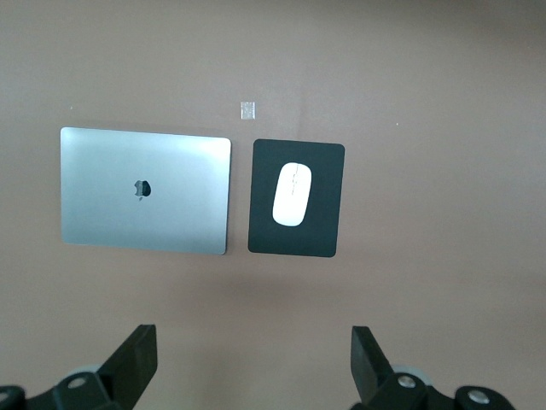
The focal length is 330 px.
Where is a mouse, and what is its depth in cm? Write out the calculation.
Location: (293, 191)
Endpoints: (286, 226), (297, 163)
Apparent size = sqrt((297 - 286)**2 + (226 - 163)**2) = 64 px
Real size ~ 11.5 cm
Depth = focal length * real size / apparent size = 330 * 11.5 / 64 = 59.3 cm
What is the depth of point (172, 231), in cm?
60.3
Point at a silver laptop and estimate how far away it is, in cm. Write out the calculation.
Location: (139, 190)
Endpoints: (60, 185), (228, 196)
Apparent size = sqrt((228 - 60)**2 + (196 - 185)**2) = 168 px
Real size ~ 30.7 cm
Depth = focal length * real size / apparent size = 330 * 30.7 / 168 = 60.3 cm
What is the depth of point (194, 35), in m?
0.567
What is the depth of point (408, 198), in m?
0.601
